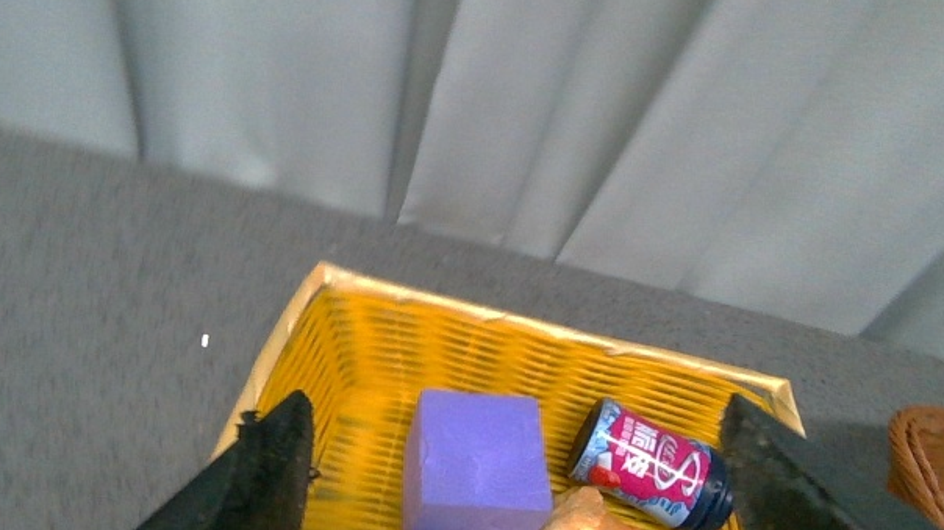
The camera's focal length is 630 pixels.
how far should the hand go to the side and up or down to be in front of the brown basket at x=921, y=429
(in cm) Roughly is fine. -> 27 cm right and 18 cm down.
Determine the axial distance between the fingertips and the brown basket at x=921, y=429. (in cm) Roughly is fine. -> Approximately 20 cm.
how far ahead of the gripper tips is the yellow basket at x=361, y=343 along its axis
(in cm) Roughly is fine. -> Approximately 22 cm.
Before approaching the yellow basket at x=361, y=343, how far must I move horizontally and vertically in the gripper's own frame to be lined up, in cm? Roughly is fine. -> 6 cm left and 13 cm down.
